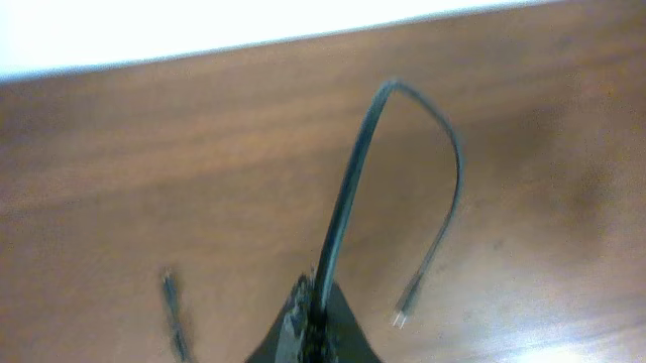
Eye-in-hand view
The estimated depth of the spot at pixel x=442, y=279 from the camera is 35.0 cm.
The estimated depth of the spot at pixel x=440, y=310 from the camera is 34.2 cm.
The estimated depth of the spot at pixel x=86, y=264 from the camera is 32.8 cm.
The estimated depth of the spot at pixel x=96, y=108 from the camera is 36.5 cm.
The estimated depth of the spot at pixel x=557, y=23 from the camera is 43.6 cm.
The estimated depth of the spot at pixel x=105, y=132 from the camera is 36.0 cm.
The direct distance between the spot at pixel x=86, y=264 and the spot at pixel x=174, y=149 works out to 14.5 cm.
